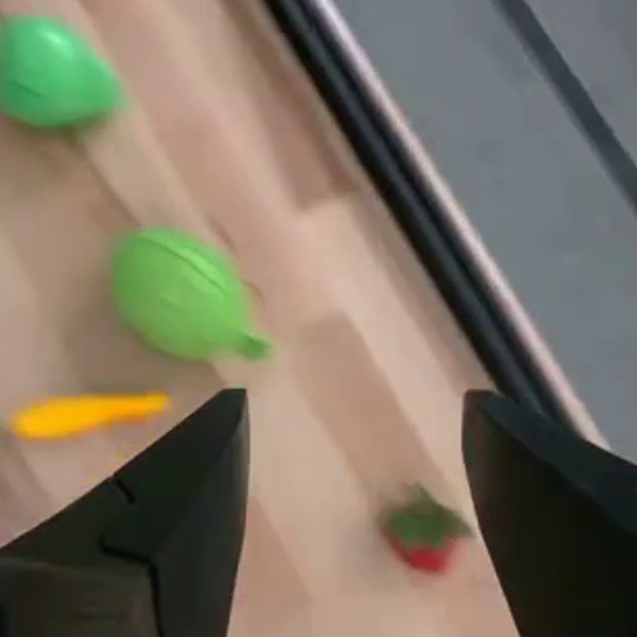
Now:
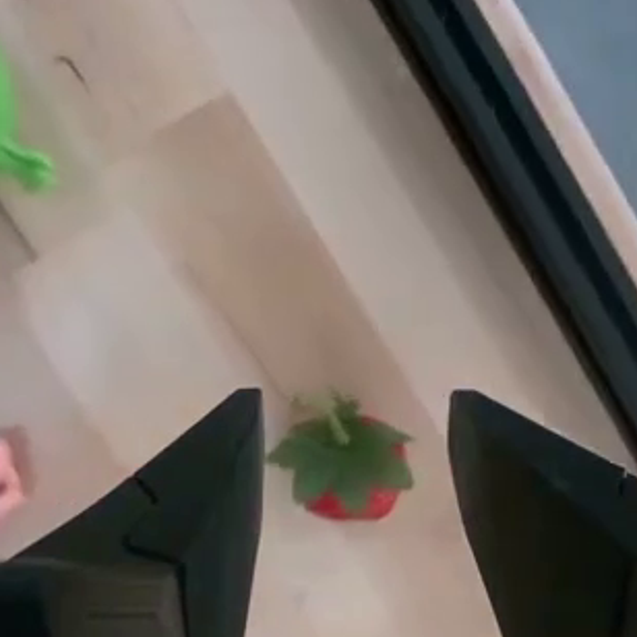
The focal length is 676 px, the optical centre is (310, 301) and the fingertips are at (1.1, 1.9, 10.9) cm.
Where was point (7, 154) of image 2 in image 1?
[243, 335]
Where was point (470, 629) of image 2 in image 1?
out of view
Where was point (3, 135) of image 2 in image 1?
[241, 323]
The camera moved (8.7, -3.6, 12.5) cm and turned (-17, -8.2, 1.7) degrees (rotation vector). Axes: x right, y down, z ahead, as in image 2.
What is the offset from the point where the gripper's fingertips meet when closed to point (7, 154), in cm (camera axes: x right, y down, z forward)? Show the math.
Same point in image 1: (243, 335)
Lens distortion: small
With the camera's turn undone = (243, 335) rotated by (17, 8.2, -1.7) degrees = (338, 131)
Shift in x = 338 - 7 = 331 px
Pixels from centre = 338 - 310 = 28 px
Depth = (focal length * move right - pixels from centre * move ahead) / shift = (676 * 8.7 - 28 * 12.5) / 331 = (5881.2 - 350) / 331 = 5531.2 / 331 = 16.7 cm
Right of the camera = (x - centre x) * depth / focal length = (7 - 310) * 16.7 / 676 = -7.5 cm
Down from the camera = (y - centre y) * depth / focal length = (154 - 301) * 16.7 / 676 = -3.6 cm
From the fingertips = (right, down, depth) - fingertips = (-7.5, -3.6, 16.7) - (1.1, 1.9, 10.9) = (-8.6, -5.5, 5.8) cm
Between the fingers? no
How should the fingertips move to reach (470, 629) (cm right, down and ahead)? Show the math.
Same point in image 1: out of view, so can't triangulate
Estimated depth ~ 21.1 cm
Right of the camera = (x - centre x) * depth / focal length = (470 - 310) * 21.1 / 676 = 5.0 cm
Down from the camera = (y - centre y) * depth / focal length = (629 - 301) * 21.1 / 676 = 10.2 cm
From the fingertips = (right, down, depth) - fingertips = (5.0, 10.2, 21.1) - (1.1, 1.9, 10.9) = (3.9, 8.3, 10.2) cm
Between the fingers? no
